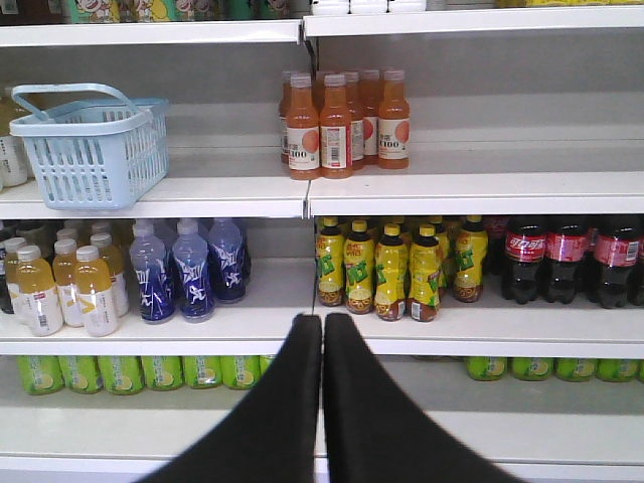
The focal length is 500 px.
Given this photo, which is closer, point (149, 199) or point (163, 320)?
point (149, 199)

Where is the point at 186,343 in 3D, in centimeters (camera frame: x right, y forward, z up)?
(-26.6, 100.6, -23.5)

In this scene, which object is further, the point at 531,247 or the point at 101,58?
the point at 101,58

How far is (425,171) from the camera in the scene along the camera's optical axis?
1.02 meters

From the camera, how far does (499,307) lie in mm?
1072

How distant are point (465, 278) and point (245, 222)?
22.02 inches

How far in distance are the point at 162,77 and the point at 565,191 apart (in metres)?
0.89

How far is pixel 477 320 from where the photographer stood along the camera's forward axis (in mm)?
1029

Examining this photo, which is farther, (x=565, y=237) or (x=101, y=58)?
(x=101, y=58)

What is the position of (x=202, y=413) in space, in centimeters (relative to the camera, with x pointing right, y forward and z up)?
(-26.9, 116.5, -43.3)

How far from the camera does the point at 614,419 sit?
110.2 centimetres

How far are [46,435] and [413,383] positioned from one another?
842 millimetres

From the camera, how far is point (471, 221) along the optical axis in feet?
3.43

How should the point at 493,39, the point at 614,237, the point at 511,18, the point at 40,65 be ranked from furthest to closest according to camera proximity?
the point at 40,65, the point at 493,39, the point at 614,237, the point at 511,18

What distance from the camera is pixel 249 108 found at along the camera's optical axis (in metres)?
1.18

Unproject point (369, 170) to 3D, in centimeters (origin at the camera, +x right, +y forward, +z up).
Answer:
(10.6, 103.6, 11.7)

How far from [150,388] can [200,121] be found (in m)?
0.67

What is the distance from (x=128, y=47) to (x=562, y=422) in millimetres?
1279

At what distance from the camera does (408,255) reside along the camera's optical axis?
100.6 cm

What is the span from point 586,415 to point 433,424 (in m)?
1.25

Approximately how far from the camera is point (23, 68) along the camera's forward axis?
117.1 centimetres

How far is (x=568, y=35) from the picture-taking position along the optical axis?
1.07 m

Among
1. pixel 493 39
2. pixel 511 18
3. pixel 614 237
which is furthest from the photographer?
pixel 493 39
